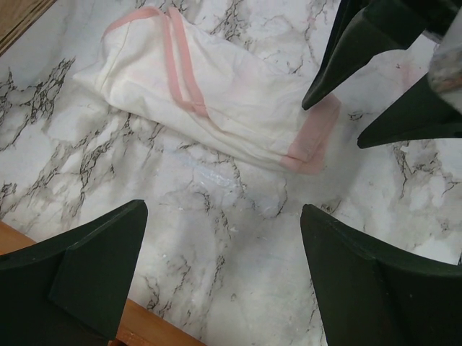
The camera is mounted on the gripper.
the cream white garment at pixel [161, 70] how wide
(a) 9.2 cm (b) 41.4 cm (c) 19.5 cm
(a) 9.2 cm
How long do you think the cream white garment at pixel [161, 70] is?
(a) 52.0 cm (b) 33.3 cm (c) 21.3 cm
(c) 21.3 cm
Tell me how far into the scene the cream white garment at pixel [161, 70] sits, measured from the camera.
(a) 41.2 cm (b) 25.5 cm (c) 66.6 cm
(b) 25.5 cm
